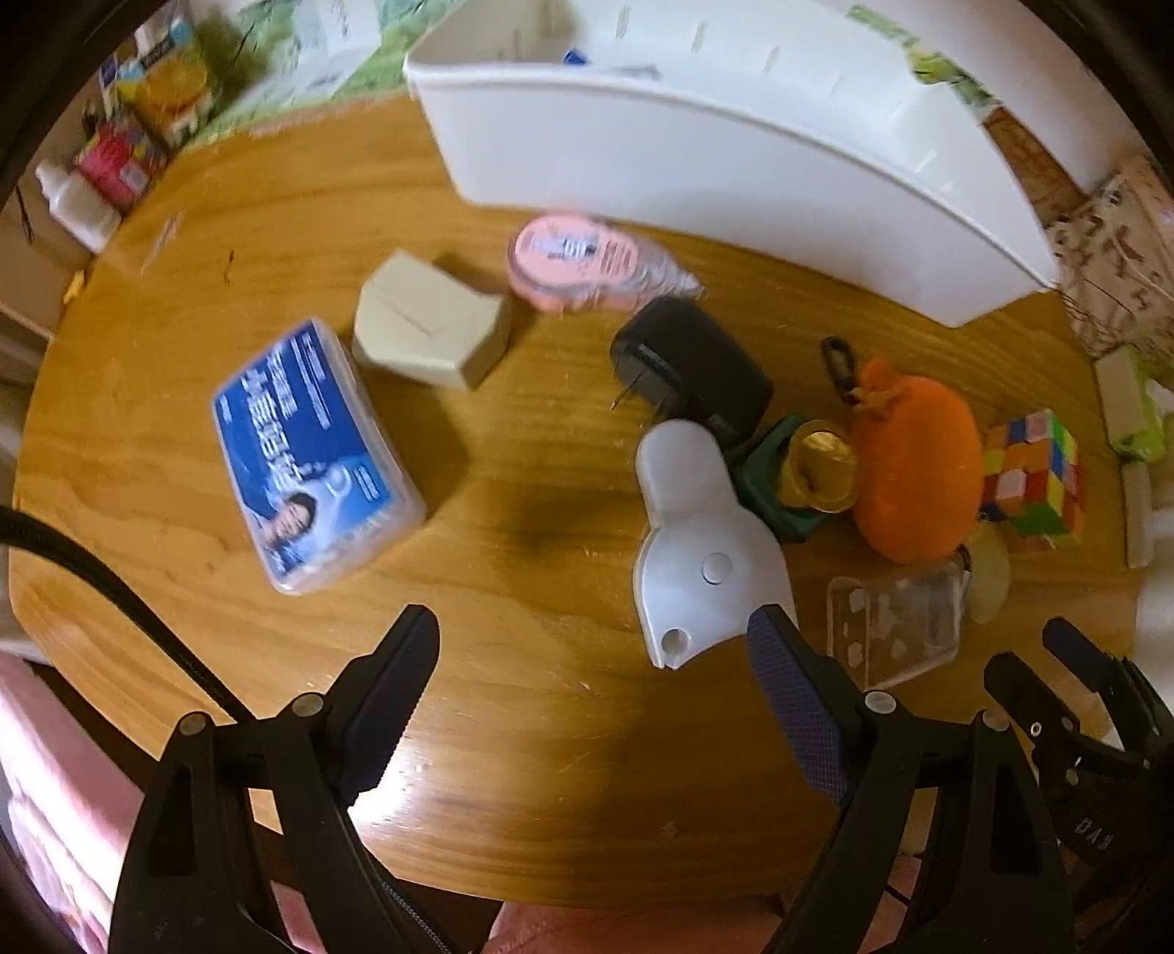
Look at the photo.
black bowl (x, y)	No black bowl in view.
white bin (x, y)	(734,155)
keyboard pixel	Not visible.
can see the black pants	Nope.
pink round case (x, y)	(573,257)
the black plug adapter distance to camera (centimeters)	14.6
pixel of the beige box	(430,331)
